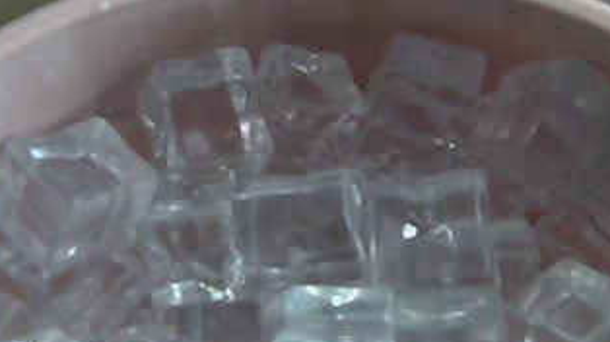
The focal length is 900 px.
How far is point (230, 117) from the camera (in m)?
0.179
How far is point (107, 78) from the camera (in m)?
0.171
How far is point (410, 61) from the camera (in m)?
0.178
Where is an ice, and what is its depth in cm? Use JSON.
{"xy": [67, 195], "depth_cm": 16.9}
